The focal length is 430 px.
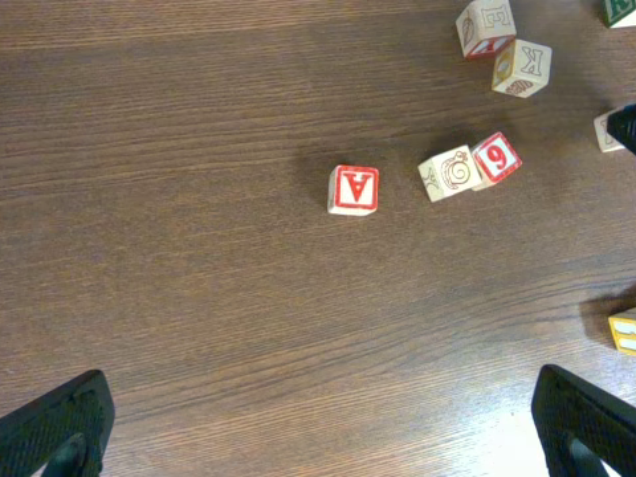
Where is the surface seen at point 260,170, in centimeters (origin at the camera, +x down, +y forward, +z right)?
(-5.0, 31.8, -4.2)

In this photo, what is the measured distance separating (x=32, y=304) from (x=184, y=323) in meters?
0.10

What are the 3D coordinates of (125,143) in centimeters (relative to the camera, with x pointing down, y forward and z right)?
(-6.7, 30.7, -13.7)

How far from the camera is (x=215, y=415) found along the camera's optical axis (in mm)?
302

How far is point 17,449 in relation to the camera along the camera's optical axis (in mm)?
68

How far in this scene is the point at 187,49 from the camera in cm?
31.8

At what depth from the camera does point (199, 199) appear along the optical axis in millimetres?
311

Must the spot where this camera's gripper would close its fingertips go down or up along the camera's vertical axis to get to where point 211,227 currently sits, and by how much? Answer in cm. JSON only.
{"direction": "up", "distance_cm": 4.2}

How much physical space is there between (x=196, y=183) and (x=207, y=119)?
0.05 meters

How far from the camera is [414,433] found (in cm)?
32.0

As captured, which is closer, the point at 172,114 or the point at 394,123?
the point at 172,114

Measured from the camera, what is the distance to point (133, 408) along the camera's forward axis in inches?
11.63

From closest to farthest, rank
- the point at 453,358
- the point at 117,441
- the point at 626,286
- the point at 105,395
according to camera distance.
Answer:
the point at 105,395
the point at 117,441
the point at 453,358
the point at 626,286

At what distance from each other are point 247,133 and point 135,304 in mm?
145

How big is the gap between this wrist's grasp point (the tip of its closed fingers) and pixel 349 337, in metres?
0.23

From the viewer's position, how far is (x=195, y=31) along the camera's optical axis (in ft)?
1.05

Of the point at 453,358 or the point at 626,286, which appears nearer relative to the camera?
the point at 453,358

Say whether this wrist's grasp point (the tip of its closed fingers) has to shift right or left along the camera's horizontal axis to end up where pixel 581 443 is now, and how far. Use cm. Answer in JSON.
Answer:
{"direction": "right", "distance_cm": 4.8}

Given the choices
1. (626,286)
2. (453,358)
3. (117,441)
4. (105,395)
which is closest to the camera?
(105,395)

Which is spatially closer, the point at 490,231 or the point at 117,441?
the point at 117,441

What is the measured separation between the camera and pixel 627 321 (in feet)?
1.07

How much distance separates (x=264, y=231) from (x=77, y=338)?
0.15m

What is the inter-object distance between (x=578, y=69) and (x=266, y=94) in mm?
266

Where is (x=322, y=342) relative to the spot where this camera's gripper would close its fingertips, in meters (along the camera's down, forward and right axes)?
(0.042, 0.221, 0.003)

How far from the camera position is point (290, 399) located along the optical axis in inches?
12.21

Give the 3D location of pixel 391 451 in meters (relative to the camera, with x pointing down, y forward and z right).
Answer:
(0.158, 0.317, 0.055)
